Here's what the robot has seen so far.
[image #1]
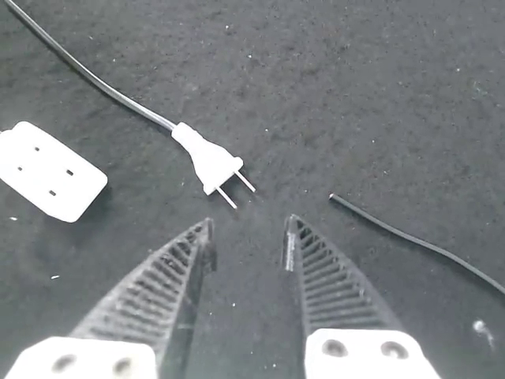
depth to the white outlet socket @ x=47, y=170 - 17.3 cm
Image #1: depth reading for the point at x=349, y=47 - 20.9 cm
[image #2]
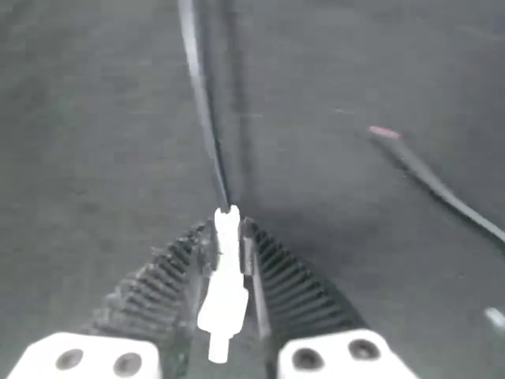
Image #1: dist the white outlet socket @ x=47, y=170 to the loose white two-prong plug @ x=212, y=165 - 7.9 cm
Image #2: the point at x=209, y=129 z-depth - 11.6 cm
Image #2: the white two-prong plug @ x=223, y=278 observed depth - 12.7 cm
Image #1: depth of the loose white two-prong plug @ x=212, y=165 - 18.2 cm
